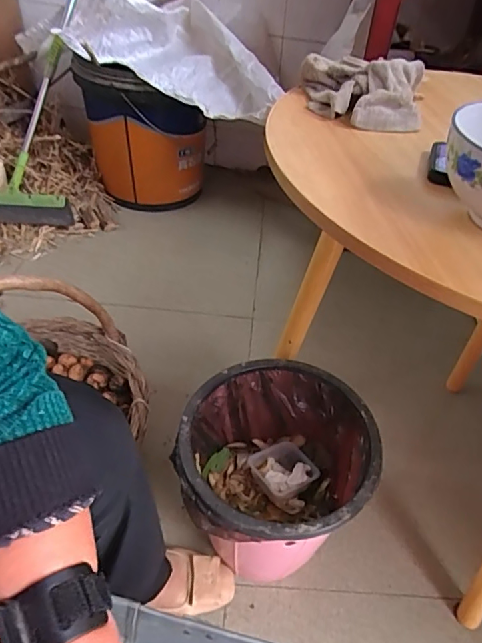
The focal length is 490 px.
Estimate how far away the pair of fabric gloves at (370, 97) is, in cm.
56.9
